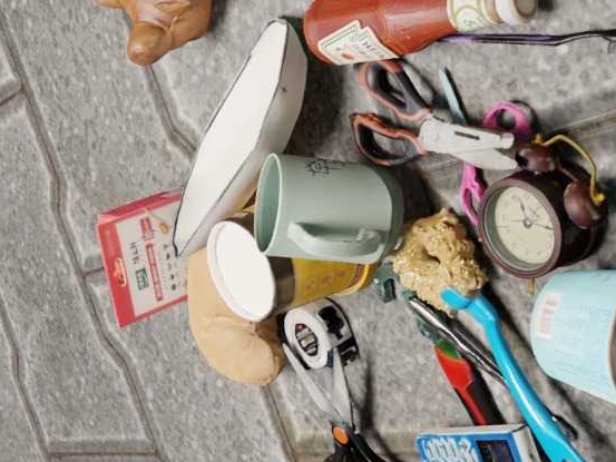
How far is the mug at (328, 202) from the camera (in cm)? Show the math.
Endpoints: (254, 208), (404, 208)
Physical span ~ 12.0 cm
Apparent span = 404 - 254 = 150 px
Focal length ~ 1020 px
Depth = focal length * physical span / apparent span = 1020 * 12.0 / 150 = 81.6 cm
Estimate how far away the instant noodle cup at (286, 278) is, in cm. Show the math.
Endpoints: (210, 233), (356, 291)
Physical span ~ 14.0 cm
Apparent span = sqrt((356 - 210)**2 + (291 - 233)**2) = 157 px
Depth = focal length * physical span / apparent span = 1020 * 14.0 / 157 = 91.0 cm
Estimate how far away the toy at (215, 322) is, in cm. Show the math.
Endpoints: (187, 268), (284, 367)
Physical span ~ 13.8 cm
Apparent span = sqrt((284 - 187)**2 + (367 - 268)**2) = 139 px
Depth = focal length * physical span / apparent span = 1020 * 13.8 / 139 = 101.3 cm
